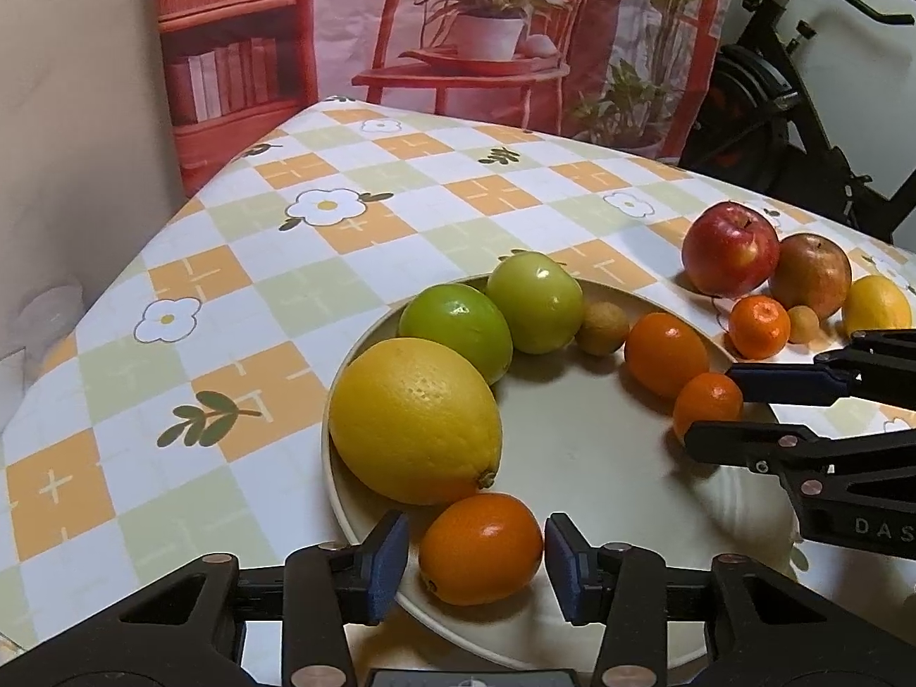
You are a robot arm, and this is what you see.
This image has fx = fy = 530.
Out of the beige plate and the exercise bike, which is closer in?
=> beige plate
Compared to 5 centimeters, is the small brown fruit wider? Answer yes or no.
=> no
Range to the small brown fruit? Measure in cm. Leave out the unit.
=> 24.0
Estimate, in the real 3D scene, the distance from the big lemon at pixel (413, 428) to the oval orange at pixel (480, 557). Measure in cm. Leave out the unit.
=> 4.5
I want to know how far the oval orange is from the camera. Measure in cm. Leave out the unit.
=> 14.0
